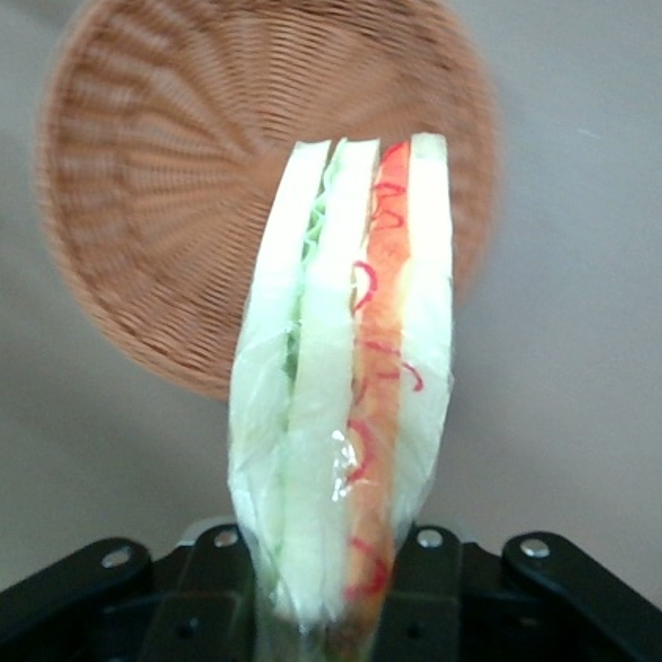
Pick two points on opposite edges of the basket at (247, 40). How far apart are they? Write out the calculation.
Actual size ≈ 28.7 cm
Opposite edges: (49, 234), (470, 50)
Size in pixels = √((470 - 49)² + (234 - 50)²) = 459 px
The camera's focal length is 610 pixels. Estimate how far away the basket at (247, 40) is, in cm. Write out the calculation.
Distance = focal length × actual size / size in pixels = 610 × 28.7 / 459 = 38.1 cm
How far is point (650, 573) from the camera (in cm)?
42.7
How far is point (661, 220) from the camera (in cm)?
40.3
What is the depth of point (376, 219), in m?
0.166
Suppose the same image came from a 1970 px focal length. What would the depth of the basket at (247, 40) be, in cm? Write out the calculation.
Distance = focal length × actual size / size in pixels = 1970 × 28.7 / 459 = 123.2 cm
